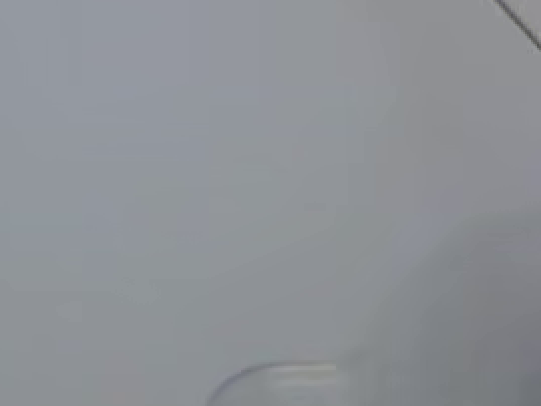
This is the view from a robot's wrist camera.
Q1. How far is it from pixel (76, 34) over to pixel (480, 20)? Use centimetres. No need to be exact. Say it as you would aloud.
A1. nineteen centimetres

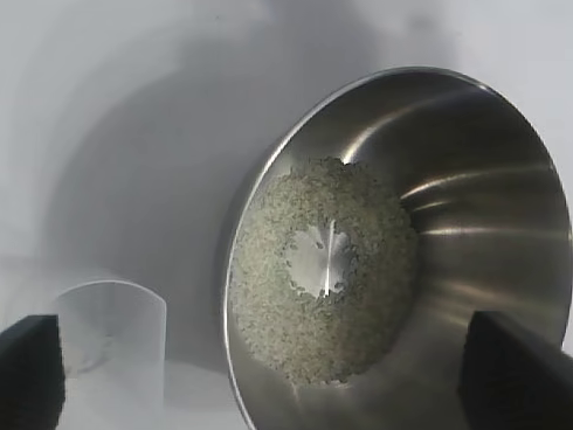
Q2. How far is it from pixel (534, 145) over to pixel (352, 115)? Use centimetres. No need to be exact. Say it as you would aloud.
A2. ten centimetres

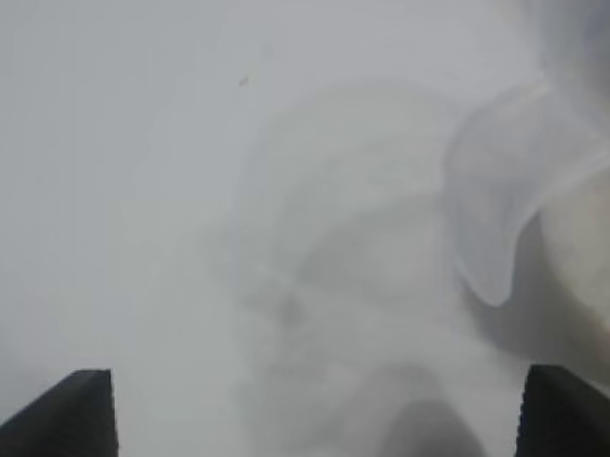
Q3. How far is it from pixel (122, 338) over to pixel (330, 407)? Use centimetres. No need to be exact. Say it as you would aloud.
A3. five centimetres

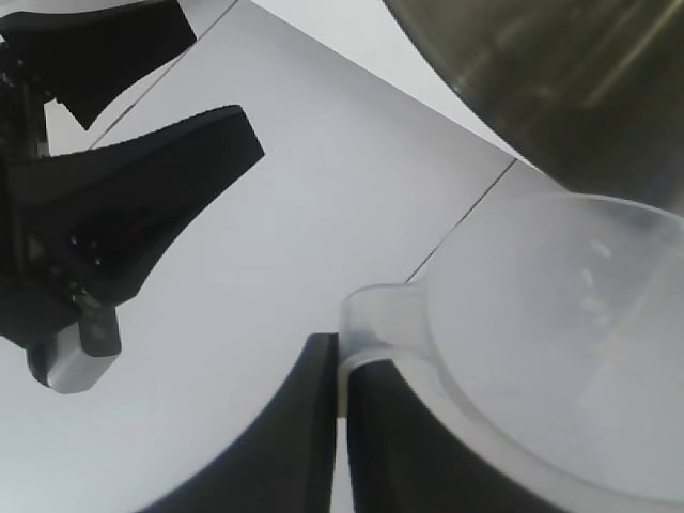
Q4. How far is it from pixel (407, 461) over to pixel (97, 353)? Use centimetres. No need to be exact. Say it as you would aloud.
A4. nineteen centimetres

